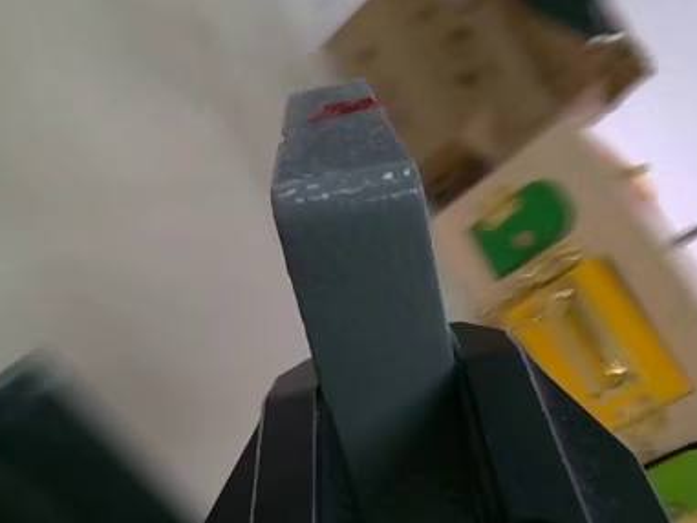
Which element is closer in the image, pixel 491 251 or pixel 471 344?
pixel 471 344

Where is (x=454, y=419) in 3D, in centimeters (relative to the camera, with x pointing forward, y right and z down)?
(7.7, 1.1, 1.7)

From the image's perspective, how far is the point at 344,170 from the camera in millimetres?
71

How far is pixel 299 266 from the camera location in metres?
0.071

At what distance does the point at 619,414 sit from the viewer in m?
0.433

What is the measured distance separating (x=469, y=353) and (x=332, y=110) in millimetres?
42

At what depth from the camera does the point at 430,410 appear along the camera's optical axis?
76 millimetres

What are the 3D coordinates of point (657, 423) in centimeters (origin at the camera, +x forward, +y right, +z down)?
(42.5, 18.3, 9.6)

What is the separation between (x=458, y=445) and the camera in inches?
3.04

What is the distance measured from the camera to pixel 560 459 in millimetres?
64

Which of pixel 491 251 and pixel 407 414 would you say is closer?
pixel 407 414

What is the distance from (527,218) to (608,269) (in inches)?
2.37

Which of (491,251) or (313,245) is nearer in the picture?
(313,245)

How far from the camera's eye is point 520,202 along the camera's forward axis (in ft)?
1.543

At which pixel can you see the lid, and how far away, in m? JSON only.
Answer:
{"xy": [368, 302], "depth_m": 0.072}

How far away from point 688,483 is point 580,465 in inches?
16.28

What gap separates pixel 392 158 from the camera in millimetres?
74

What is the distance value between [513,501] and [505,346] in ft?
0.077
